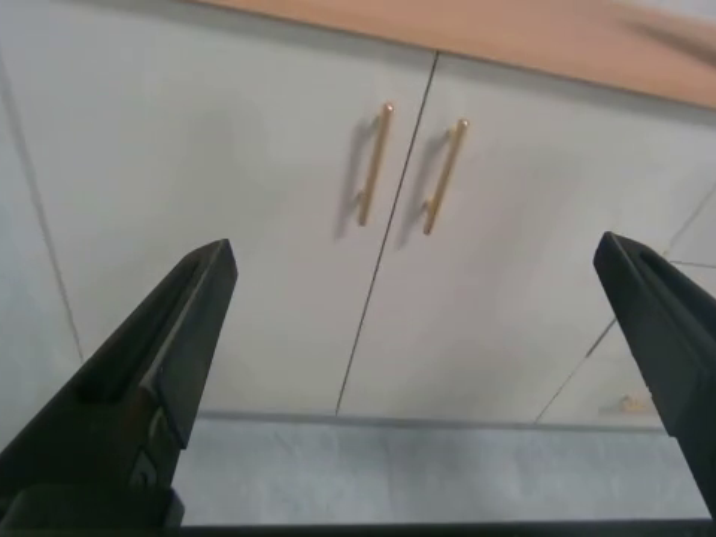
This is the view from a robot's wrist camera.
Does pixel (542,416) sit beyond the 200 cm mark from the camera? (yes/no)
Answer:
No.
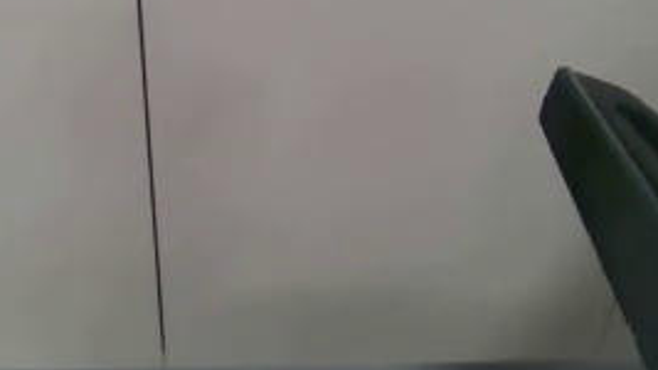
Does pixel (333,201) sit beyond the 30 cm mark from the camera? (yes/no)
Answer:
Yes.
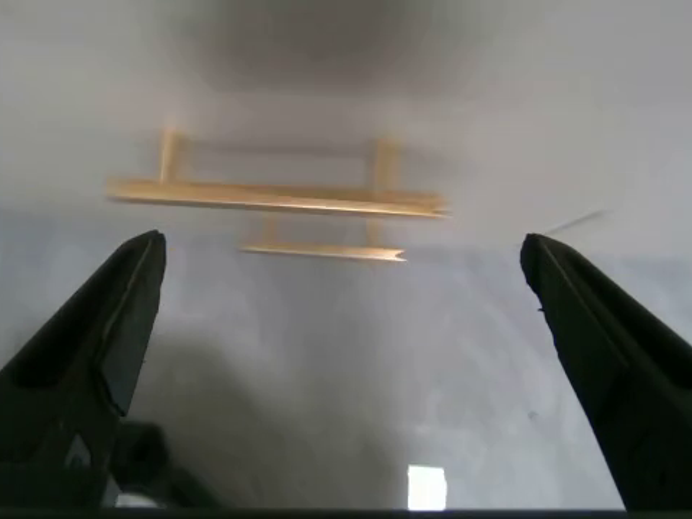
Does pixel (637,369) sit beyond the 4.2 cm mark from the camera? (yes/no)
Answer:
Yes.
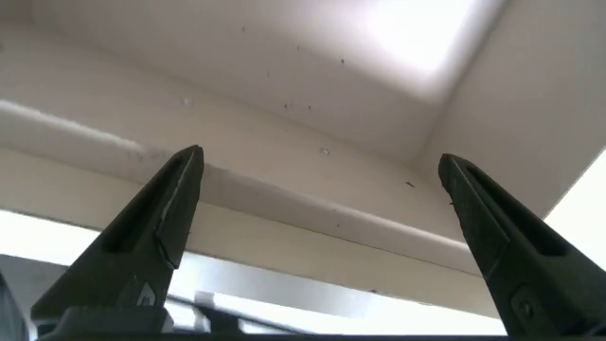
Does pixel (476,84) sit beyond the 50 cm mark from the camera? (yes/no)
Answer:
No.
